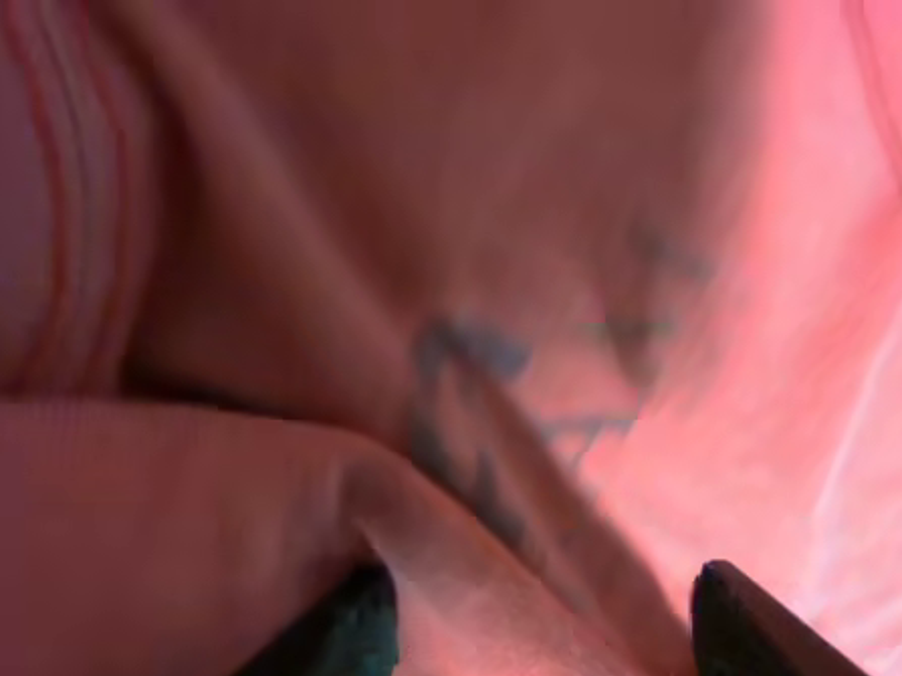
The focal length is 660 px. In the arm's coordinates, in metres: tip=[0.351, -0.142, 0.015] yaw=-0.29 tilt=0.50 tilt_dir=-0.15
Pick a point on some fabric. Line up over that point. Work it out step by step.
Fabric: pixel (537, 301)
Spot straight below the gripper: (482, 520)
Gap right in the picture ≈ 0.013 m
Gap up in the picture ≈ 0.036 m
Picture right, in the arm's axes = (cos(yaw), sin(yaw)) = (cos(-0.29), sin(-0.29)) = (0.958, -0.286)
Picture up, in the arm's axes = (-sin(yaw), cos(yaw)) = (0.286, 0.958)
Move = gap right · picture right + gap up · picture up = 0.013 · (0.958, -0.286) + 0.036 · (0.286, 0.958) = (0.023, 0.031) m
Target = tip + move = (0.351, -0.142) + (0.023, 0.031) = (0.374, -0.111) m
Length of the move = √(0.023² + 0.031²) = 0.039 m
Lined up before the move (within 0.02 m)? 0.039 ≥ 0.02, so no
